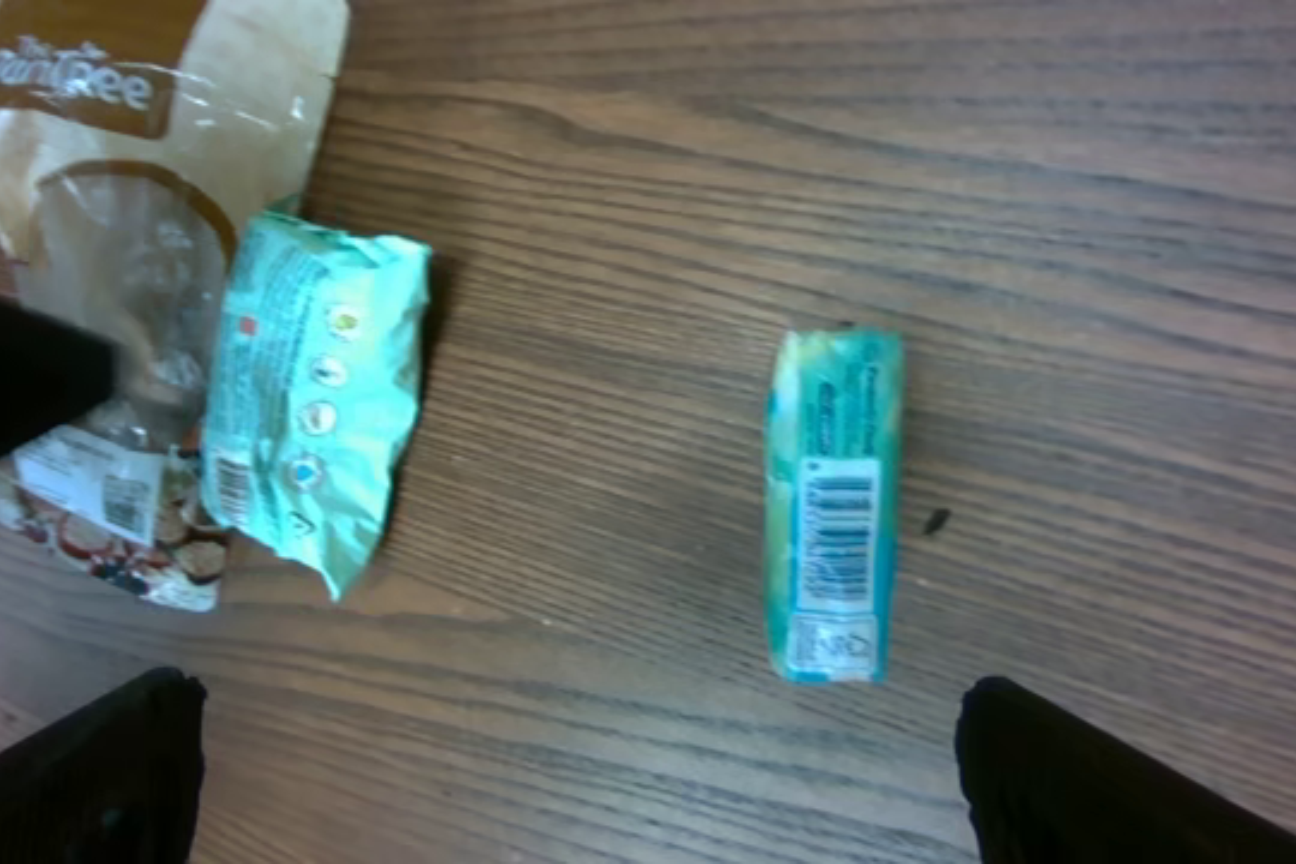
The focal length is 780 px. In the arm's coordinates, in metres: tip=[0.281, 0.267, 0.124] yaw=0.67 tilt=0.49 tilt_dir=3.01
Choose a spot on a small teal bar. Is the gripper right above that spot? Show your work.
Small teal bar: pixel (834, 502)
Going straight down, the gripper lands at: (766, 518)
Error right in the picture ~ 0.022 m
Error up in the picture ~ 0.015 m
Picture right, in the arm's axes = (cos(yaw), sin(yaw)) = (cos(0.67), sin(0.67)) = (0.784, 0.621)
Picture up, in the arm's axes = (-sin(yaw), cos(yaw)) = (-0.621, 0.784)
Move = error right * picture right + error up * picture up = 0.022 * (0.784, 0.621) + 0.015 * (-0.621, 0.784) = (0.008, 0.025) m
Goal = tip + move = (0.281, 0.267) + (0.008, 0.025) = (0.289, 0.292) m
Distance to move = sqrt(0.008**2 + 0.025**2) = 0.026 m
Lined up (within 0.02 m)? 0.026 >= 0.02, so no
